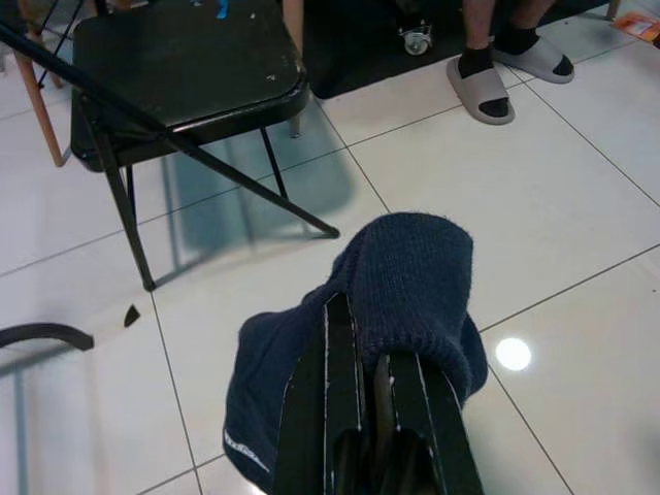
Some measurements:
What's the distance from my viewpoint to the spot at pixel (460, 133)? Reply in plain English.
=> From where the picture was taken, the spot at pixel (460, 133) is about 110.0 centimeters away.
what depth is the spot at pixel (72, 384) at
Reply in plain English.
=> The spot at pixel (72, 384) has a depth from the camera of 82.5 centimeters.
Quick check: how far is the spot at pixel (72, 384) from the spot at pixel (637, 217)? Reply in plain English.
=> The spot at pixel (72, 384) and the spot at pixel (637, 217) sit about 126.4 centimeters from each other.
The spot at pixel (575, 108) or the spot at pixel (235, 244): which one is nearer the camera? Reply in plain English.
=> Of the spot at pixel (575, 108) and the spot at pixel (235, 244), the one in front from the camera's view is the spot at pixel (235, 244).
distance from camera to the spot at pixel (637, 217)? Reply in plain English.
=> The estimated depth of the spot at pixel (637, 217) from the camera is 96.3 centimeters.
